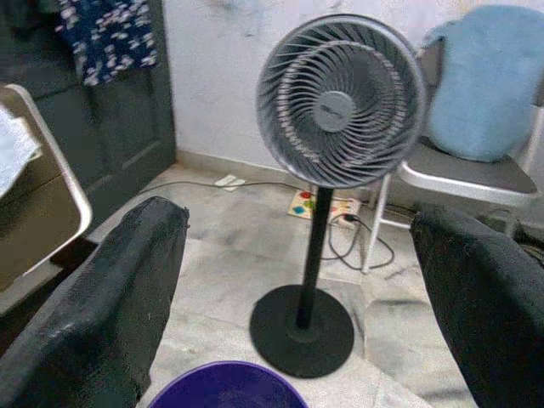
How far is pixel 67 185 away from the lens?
46.4 centimetres

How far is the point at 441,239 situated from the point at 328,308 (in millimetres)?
969

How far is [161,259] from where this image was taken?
3.03 inches

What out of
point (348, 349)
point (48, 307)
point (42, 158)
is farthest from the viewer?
point (348, 349)

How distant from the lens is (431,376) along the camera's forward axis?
87.3cm

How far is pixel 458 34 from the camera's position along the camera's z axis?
1.02 meters

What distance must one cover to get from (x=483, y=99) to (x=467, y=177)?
0.26 metres

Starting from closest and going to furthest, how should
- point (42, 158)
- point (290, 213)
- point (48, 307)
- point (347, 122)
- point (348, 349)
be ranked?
point (48, 307) < point (42, 158) < point (347, 122) < point (348, 349) < point (290, 213)

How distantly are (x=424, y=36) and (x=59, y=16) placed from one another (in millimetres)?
1058

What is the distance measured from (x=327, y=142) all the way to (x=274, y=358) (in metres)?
0.59

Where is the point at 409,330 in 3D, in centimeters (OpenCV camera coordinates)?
(38.8, 36.9, 97.7)

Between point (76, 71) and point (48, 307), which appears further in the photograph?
point (76, 71)

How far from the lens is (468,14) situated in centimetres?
101.9

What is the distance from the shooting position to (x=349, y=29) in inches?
19.06

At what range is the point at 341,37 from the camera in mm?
492

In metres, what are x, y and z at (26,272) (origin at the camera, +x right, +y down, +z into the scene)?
(-0.307, 0.088, 0.421)

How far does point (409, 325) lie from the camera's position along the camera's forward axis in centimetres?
98.7

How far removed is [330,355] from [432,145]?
28.44 inches

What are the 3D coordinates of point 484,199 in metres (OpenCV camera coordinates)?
(0.571, -0.005, 0.921)

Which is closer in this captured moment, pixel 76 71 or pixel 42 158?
pixel 42 158

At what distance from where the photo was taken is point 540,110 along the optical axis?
3.350 feet

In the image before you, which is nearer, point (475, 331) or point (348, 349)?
point (475, 331)

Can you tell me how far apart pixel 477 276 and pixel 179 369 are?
92.2 centimetres
